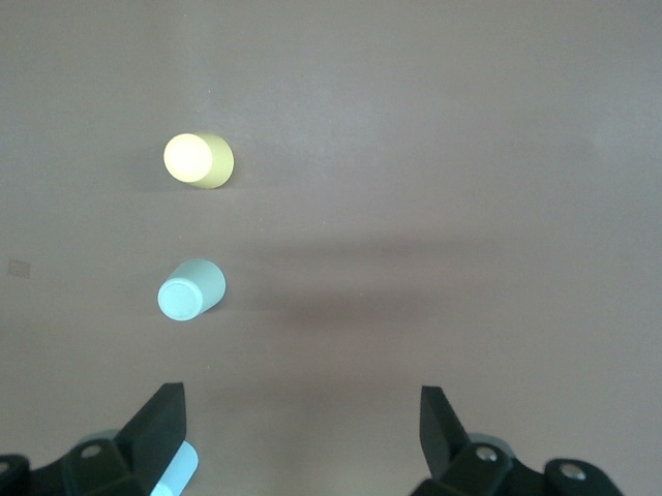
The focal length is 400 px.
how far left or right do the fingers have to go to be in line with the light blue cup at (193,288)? left 158mm
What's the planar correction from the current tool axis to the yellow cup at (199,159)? left 143mm; up 129mm
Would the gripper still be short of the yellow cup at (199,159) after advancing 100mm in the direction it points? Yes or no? yes
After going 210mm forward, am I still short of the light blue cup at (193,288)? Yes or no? yes
